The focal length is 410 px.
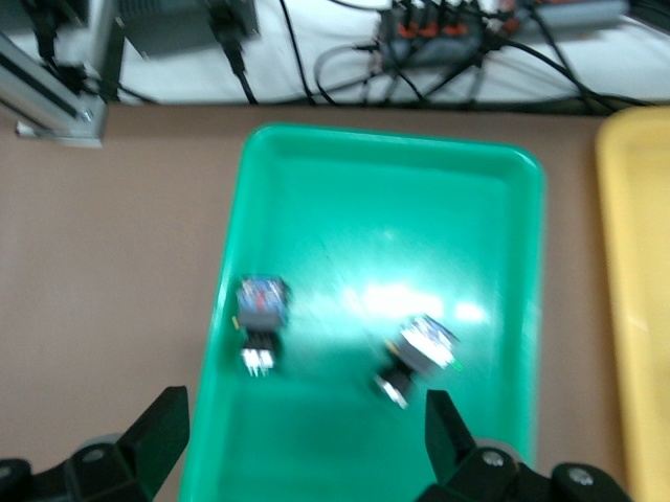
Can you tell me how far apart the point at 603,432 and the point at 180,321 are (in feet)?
1.16

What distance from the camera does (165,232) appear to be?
0.37m

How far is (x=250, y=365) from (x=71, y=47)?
0.38 meters

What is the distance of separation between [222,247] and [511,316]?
251 mm

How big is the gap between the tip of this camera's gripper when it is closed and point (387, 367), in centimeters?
16.4

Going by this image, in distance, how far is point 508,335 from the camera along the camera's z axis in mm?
323

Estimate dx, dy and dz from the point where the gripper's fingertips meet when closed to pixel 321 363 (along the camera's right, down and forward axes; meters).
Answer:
(-0.002, 0.032, 0.172)

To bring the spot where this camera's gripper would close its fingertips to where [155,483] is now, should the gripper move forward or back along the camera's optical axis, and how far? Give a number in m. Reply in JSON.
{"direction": "back", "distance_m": 0.042}

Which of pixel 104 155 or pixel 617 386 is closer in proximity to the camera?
pixel 617 386

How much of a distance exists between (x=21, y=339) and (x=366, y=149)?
34.8cm

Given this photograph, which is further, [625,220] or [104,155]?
[104,155]

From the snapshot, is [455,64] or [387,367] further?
[455,64]

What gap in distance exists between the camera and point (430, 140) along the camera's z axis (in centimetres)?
33.8

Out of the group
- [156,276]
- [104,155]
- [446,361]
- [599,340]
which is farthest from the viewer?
[104,155]

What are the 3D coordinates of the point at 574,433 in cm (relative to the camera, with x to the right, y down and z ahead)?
(18.4, 14.1, 31.1)

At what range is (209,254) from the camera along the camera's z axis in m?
0.36

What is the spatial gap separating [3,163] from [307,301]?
0.33 m

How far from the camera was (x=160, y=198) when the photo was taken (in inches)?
14.67

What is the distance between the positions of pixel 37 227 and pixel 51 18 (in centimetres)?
20.5

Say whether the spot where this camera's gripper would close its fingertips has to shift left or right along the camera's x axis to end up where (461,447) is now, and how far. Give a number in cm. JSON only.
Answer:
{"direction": "right", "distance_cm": 4.5}

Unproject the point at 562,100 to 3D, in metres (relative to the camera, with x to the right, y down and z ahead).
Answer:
(0.205, -0.139, 0.367)

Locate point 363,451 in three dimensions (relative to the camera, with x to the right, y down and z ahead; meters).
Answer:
(0.021, 0.158, 0.320)

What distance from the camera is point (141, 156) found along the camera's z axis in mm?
382

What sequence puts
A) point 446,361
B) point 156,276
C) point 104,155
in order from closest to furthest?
1. point 446,361
2. point 156,276
3. point 104,155

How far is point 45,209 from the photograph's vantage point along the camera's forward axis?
0.38 m

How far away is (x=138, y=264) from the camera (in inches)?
14.24

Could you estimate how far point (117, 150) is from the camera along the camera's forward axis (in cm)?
38.5
